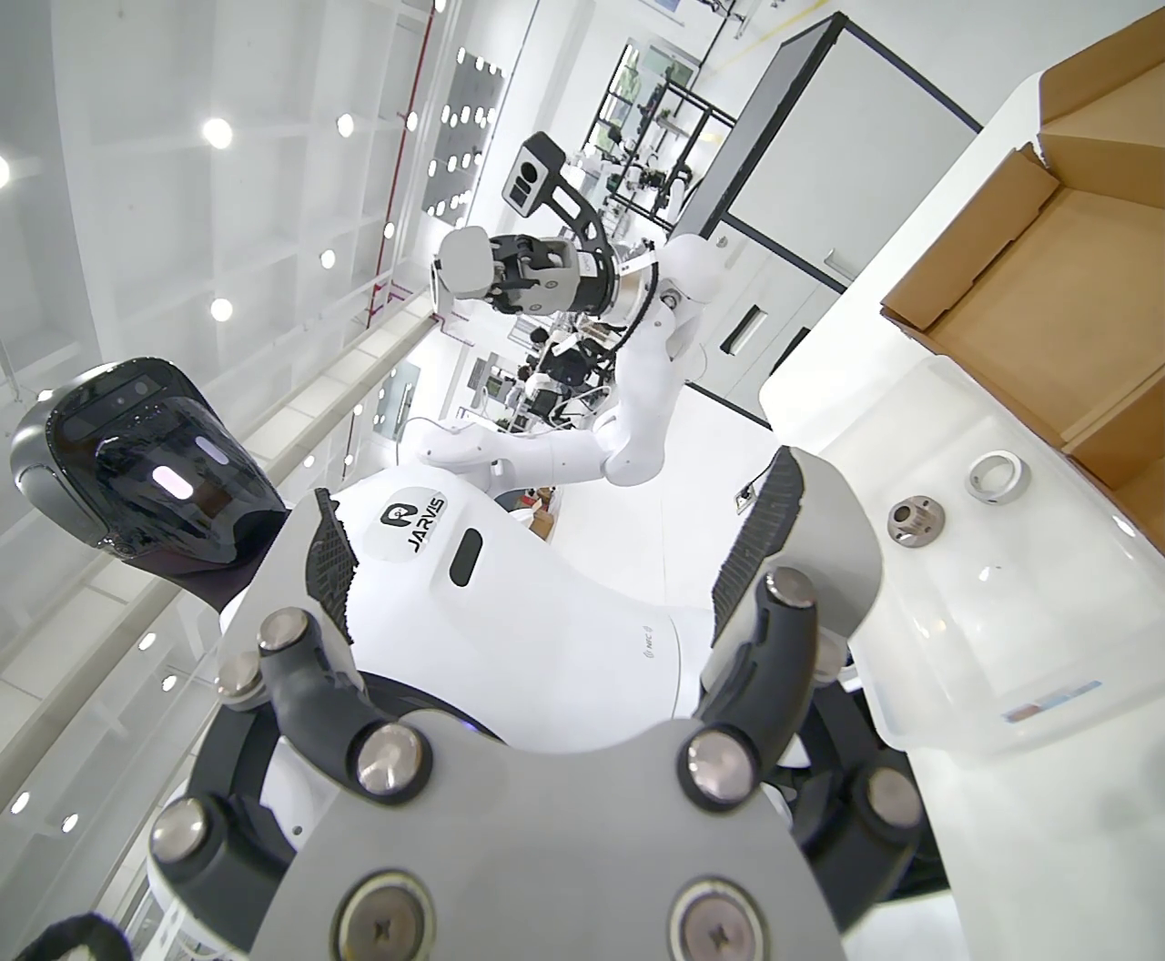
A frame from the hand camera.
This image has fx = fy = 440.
- the hub at (916,524) width across (mm): 55
- nearer item, the tray at (957,655) vs the hub at (916,524): tray
